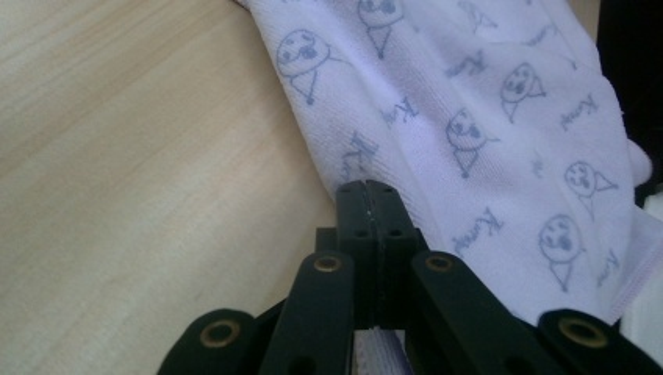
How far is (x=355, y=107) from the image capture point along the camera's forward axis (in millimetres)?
123

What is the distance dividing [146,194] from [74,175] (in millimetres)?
23

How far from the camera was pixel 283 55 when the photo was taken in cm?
12.6

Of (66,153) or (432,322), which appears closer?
(432,322)

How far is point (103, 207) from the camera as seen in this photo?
109mm

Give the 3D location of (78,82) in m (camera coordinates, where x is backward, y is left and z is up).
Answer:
(-0.123, 0.093, 0.039)

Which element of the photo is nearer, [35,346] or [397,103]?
[35,346]

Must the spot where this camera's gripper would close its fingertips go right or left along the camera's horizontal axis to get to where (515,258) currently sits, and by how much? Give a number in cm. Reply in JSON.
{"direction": "right", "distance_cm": 6.1}

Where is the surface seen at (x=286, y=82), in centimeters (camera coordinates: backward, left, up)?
(-12.5, 1.7, 3.9)

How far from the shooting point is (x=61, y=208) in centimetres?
10.5

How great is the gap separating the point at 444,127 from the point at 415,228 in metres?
0.08

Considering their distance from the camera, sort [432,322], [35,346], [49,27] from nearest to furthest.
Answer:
[432,322] → [35,346] → [49,27]

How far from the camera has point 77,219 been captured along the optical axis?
0.10 metres

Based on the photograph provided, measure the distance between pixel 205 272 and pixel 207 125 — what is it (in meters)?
0.06

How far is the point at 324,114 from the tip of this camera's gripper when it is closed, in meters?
0.04

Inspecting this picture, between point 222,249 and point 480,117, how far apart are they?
0.13 meters

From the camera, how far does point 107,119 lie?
0.397ft

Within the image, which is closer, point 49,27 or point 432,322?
point 432,322

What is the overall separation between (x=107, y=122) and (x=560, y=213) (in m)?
0.19

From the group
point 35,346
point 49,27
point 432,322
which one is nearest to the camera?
point 432,322

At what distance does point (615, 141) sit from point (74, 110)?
25.3 centimetres

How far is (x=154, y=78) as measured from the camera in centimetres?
13.4

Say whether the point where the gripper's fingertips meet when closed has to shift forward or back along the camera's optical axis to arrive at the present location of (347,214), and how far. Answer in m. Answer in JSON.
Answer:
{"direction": "back", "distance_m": 0.025}

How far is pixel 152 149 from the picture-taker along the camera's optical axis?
12.2cm

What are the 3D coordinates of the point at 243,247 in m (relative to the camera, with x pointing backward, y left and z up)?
(-0.119, 0.031, -0.021)

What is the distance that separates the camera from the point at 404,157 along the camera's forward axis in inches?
5.12

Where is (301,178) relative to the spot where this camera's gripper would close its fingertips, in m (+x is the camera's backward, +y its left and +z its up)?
(-0.018, 0.021, 0.011)
